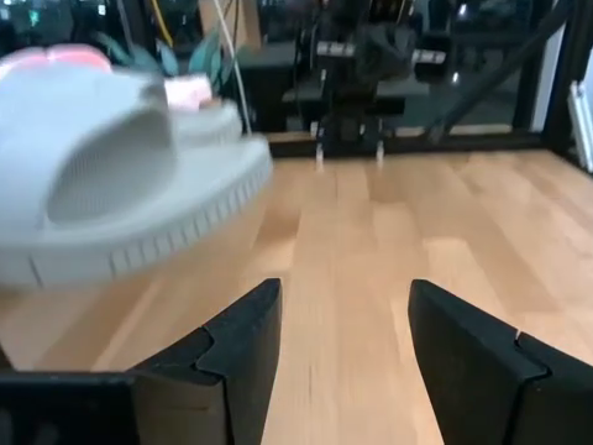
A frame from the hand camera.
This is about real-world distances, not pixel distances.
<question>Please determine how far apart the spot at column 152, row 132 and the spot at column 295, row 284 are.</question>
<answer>Approximately 9.5 inches.</answer>
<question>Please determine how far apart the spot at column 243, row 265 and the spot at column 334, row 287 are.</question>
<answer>Approximately 4.2 inches.</answer>
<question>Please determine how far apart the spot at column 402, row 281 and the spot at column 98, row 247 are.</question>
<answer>Approximately 12.1 inches.</answer>
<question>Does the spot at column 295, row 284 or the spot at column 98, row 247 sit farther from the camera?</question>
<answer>The spot at column 295, row 284.</answer>
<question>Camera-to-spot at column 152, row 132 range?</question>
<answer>Approximately 7.1 inches.</answer>
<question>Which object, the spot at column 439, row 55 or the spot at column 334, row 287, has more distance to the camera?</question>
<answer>The spot at column 439, row 55.</answer>
